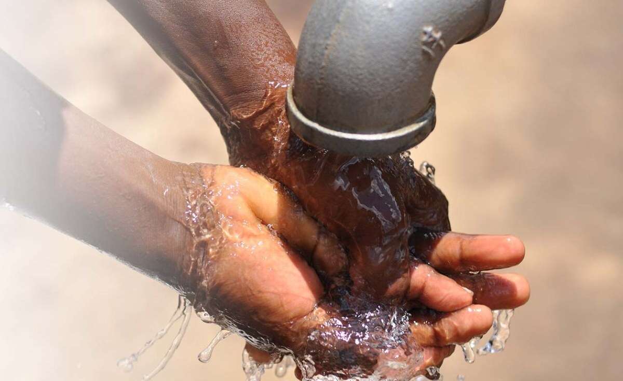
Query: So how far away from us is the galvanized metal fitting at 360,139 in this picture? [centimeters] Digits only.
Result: 48.1
